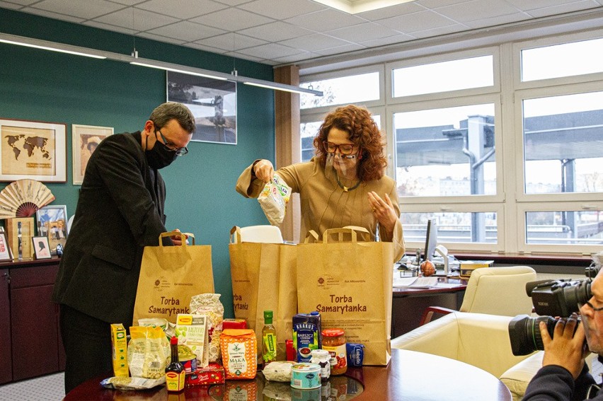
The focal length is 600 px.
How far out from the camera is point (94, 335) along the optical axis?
197 cm

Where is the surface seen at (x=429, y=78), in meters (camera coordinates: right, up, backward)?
(1.38, 1.31, -6.52)

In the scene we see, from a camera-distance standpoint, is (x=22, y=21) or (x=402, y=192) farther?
(x=402, y=192)

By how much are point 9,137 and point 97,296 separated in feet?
11.8

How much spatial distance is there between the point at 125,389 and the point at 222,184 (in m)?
5.27

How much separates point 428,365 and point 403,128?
522 cm

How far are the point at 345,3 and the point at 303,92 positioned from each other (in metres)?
1.27

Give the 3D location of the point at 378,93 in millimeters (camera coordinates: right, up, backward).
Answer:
(872, 1221, -6863)

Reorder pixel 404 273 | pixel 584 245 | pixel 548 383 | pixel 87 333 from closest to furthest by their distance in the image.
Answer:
1. pixel 548 383
2. pixel 87 333
3. pixel 404 273
4. pixel 584 245

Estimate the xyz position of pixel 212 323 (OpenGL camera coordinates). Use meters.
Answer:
(-0.25, -0.35, -1.72)

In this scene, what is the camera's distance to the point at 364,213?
85.7 inches

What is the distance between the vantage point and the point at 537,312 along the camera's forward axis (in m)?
1.46

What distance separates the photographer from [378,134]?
2242 mm

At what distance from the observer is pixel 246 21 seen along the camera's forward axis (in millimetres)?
5453

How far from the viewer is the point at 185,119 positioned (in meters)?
2.22

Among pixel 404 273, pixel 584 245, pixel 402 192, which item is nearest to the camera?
pixel 404 273

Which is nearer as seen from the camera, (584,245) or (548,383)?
(548,383)

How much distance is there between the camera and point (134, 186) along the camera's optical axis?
2.01 m

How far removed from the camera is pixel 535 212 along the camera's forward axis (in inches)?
231

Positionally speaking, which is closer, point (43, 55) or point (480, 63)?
point (43, 55)

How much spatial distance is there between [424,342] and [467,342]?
1.23 feet

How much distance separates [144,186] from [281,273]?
24.7 inches

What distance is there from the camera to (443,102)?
250 inches
